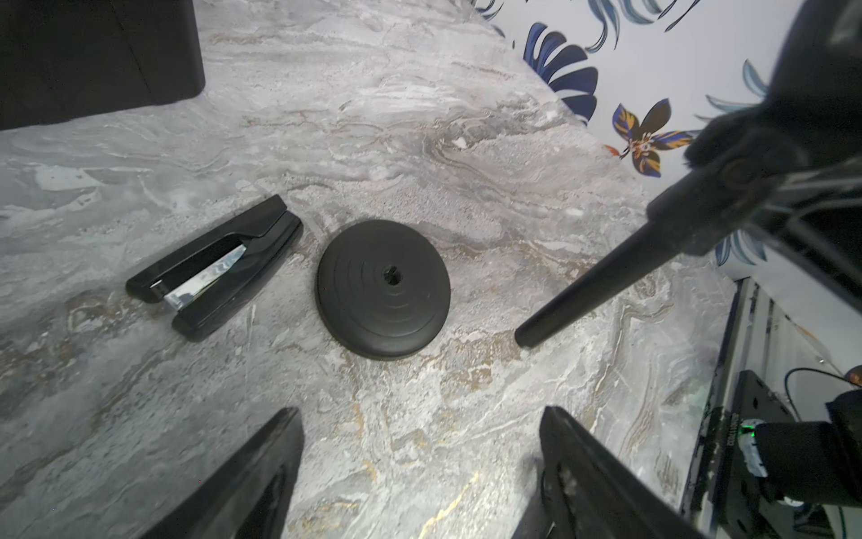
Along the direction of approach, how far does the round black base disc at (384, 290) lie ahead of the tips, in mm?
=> 139 mm.
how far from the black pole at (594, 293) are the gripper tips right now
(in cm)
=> 10 cm.
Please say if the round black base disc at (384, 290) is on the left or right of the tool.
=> Left.
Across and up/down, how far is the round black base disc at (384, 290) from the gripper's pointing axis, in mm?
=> Left 32 mm / down 43 mm.
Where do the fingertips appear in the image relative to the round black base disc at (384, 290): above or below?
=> Below.
